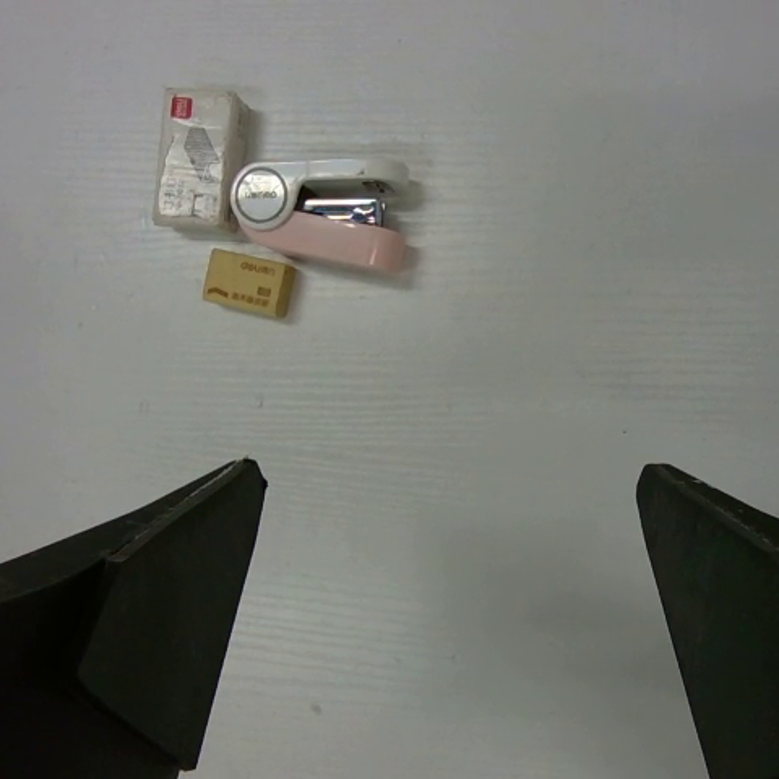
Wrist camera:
| the yellow eraser near (244, 283) actual length | 35 mm |
| the stapler near (318, 210) actual length | 57 mm |
| 3D dist the stapler near (318, 210) to the white eraser near (203, 120) | 64 mm |
| true width of the yellow eraser near (244, 283) | 21 mm |
